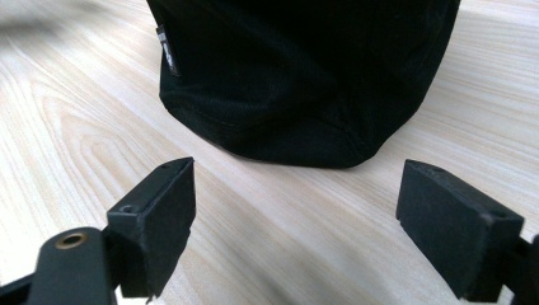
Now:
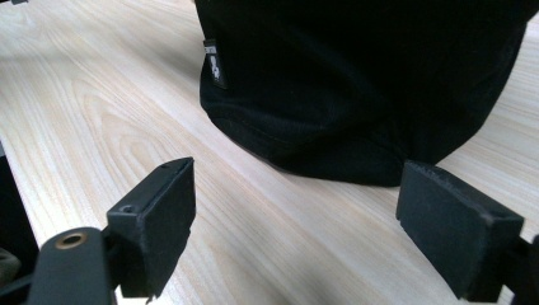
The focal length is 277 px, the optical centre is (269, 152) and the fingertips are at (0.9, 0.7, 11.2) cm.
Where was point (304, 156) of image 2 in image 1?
[258, 141]
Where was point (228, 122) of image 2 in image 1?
[182, 111]
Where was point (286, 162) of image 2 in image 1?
[243, 148]
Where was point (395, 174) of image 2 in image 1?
[349, 155]
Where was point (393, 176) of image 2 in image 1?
[347, 156]
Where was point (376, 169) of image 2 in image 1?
[332, 151]
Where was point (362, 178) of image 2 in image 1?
[321, 161]
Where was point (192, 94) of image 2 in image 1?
[156, 90]
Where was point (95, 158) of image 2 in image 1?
[54, 161]
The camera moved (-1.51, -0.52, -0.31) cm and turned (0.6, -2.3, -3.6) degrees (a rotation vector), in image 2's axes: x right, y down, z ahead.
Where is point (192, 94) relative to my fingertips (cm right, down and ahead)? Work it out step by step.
In image 1: (156, 90)
Lens distortion: small
Without the rotation = (156, 90) rotated by (-0.6, 2.3, 3.6) degrees = (173, 87)
Parallax in x = 173 - 192 = -19 px
Pixels from centre = 173 - 269 = -96 px
Depth = (focal length * move right - pixels from centre * move ahead) / parallax = (277 * (-1.51) - (-96) * (-0.31)) / (-19) = (-418.27 - 29.76) / (-19) = -448.03 / (-19) = 23.6 cm
Right of the camera = (x - centre x) * depth / focal length = (192 - 269) * 23.6 / 277 = -6.6 cm
Down from the camera = (y - centre y) * depth / focal length = (94 - 152) * 23.6 / 277 = -4.9 cm
From the fingertips = (right, down, depth) - fingertips = (-6.6, -4.9, 23.6) - (0.9, 0.7, 11.2) = (-7.5, -5.6, 12.4) cm
Is that point where the fingertips would close? no
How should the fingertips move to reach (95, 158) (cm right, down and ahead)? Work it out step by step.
In image 1: (54, 161)
Lens distortion: small
Without the rotation = (54, 161) rotated by (-0.6, 2.3, 3.6) degrees = (71, 151)
Parallax in x = 71 - 95 = -24 px
Pixels from centre = 71 - 269 = -198 px
Depth = (focal length * move right - pixels from centre * move ahead) / parallax = (277 * (-1.51) - (-198) * (-0.31)) / (-24) = (-418.27 - 61.38) / (-24) = -479.65 / (-24) = 20.0 cm
Right of the camera = (x - centre x) * depth / focal length = (95 - 269) * 20.0 / 277 = -12.6 cm
Down from the camera = (y - centre y) * depth / focal length = (158 - 152) * 20.0 / 277 = 0.4 cm
From the fingertips = (right, down, depth) - fingertips = (-12.6, 0.4, 20.0) - (0.9, 0.7, 11.2) = (-13.5, -0.3, 8.8) cm
Is that point where the fingertips would close? no
